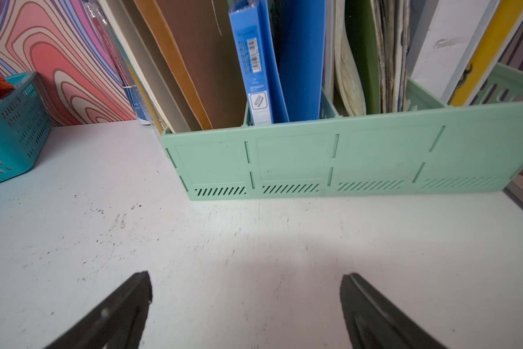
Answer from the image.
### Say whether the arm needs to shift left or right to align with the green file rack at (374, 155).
Right

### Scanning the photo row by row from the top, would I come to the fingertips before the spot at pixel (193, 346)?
Yes

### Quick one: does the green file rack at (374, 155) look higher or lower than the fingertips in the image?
Higher

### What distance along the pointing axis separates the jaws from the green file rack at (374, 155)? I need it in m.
Approximately 0.116 meters

